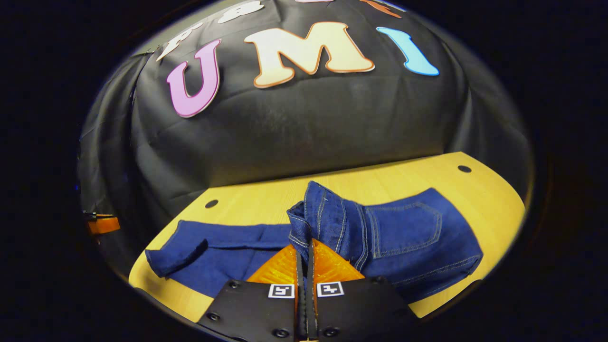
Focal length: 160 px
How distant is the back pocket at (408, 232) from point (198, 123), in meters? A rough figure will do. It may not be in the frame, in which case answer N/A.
Approx. 0.66 metres.
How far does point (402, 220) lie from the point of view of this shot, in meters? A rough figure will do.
Approx. 0.20 metres.
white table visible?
No.
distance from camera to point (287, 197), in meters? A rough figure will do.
Approx. 0.42 metres.
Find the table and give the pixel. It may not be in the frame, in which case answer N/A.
(266, 199)
